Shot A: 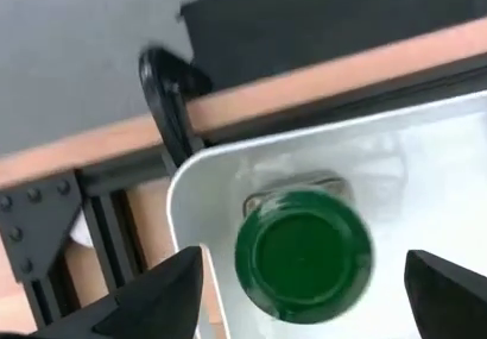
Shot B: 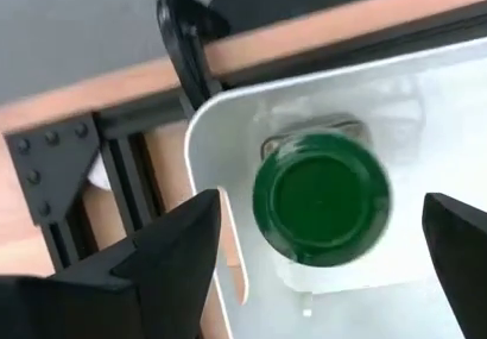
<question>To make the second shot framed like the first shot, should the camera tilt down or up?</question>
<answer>up</answer>
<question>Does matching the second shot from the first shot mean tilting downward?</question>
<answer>yes</answer>
